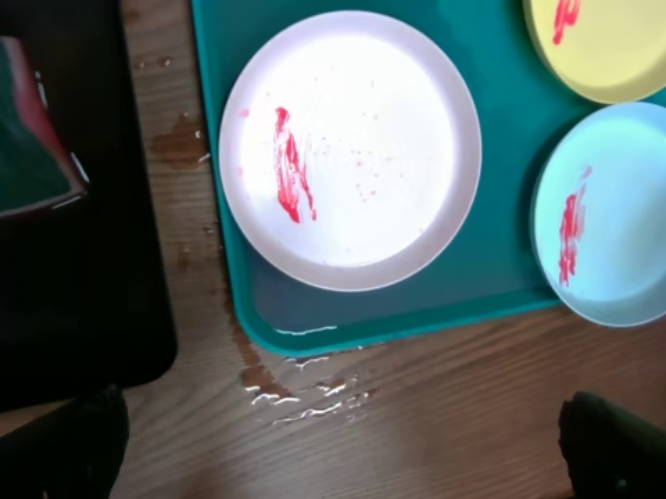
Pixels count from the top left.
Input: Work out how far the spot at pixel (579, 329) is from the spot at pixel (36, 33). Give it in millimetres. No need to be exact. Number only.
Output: 475
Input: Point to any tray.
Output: (260, 312)
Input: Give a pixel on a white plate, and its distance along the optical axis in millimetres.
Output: (350, 150), 322 millimetres
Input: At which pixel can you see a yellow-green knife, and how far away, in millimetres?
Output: Yellow-green knife not visible
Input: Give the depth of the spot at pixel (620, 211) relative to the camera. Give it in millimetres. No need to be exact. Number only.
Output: 389
